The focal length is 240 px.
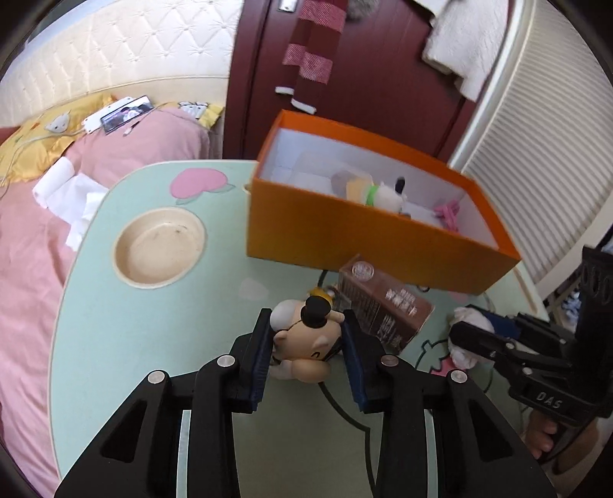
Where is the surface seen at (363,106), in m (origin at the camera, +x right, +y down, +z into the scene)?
(0.183, -0.464, 0.606)

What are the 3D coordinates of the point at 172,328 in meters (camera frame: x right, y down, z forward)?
(-0.081, 0.044, 0.124)

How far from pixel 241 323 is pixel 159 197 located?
0.147 m

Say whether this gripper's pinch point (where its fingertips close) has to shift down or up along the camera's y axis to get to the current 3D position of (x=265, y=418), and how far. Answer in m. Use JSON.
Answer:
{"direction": "down", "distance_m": 0.054}

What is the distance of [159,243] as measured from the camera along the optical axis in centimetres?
17.2

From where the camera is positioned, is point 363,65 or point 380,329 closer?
point 380,329

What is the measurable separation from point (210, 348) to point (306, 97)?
23.43 inches

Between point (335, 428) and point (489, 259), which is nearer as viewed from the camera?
point (335, 428)

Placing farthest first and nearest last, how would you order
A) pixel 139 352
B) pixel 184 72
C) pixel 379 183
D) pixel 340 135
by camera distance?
pixel 184 72
pixel 379 183
pixel 340 135
pixel 139 352

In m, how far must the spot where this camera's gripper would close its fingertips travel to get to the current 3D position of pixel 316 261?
0.049

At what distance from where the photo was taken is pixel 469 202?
9.19 inches

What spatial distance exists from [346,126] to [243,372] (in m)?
0.219

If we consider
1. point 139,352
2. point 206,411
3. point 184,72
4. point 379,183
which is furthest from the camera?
point 184,72

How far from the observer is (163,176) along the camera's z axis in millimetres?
206

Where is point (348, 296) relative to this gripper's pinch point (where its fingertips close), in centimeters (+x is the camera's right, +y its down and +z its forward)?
(2.6, -1.2, 0.4)

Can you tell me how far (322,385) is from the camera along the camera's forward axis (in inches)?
4.92

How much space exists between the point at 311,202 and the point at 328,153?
0.128 metres

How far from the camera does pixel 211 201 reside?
199 mm

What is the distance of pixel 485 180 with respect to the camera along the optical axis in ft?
1.961

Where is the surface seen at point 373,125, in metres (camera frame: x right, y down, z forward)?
(0.225, -0.425, 0.655)

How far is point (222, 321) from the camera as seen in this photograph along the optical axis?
0.136m

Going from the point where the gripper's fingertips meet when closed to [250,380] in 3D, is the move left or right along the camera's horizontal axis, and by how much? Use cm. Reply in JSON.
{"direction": "left", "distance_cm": 1.8}

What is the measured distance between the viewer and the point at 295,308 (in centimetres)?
10.4

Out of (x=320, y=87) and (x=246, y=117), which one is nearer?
(x=320, y=87)

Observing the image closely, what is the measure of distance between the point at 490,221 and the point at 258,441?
289 mm

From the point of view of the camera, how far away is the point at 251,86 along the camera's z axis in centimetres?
53.9

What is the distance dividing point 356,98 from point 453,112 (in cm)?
36.6
